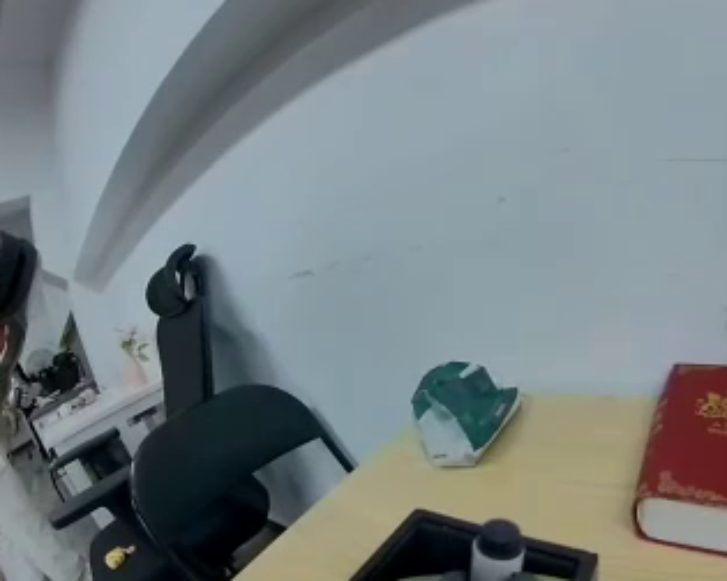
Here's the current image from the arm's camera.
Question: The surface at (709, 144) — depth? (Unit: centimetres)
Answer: Depth: 29.0 cm.

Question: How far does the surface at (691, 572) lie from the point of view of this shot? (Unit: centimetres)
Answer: Approximately 11.1 cm.

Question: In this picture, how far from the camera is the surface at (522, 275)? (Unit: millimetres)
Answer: Close to 479 mm.

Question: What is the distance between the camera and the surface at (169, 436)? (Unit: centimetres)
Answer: It's about 69.3 cm away.

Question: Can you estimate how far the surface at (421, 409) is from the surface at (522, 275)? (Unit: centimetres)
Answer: That's roughly 25.2 cm.

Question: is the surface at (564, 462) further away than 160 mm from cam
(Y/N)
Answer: Y.

